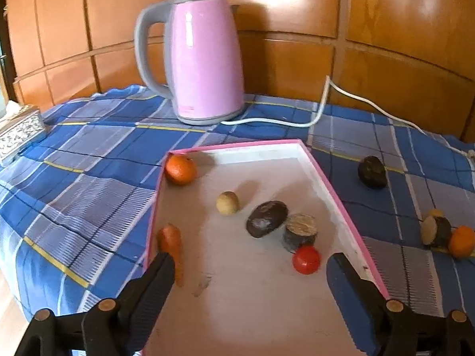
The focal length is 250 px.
Q1. Planning a pinch grasp: is the red tomato narrower than the 6 cm finger gap?
A1. yes

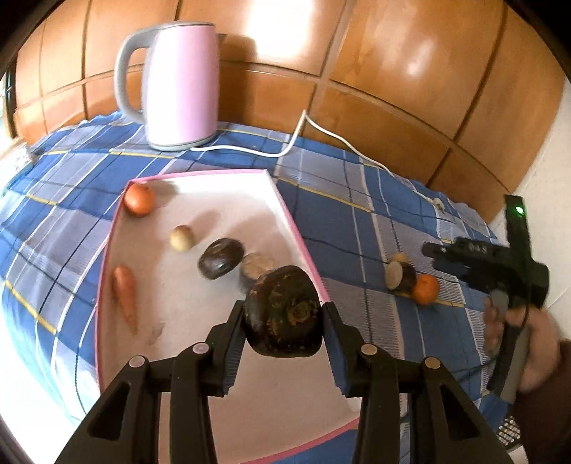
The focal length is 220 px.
Q2. Planning a pinch grasp: is the dark brown fruit at 282,314 narrower than the 2 cm finger gap?
A2. no

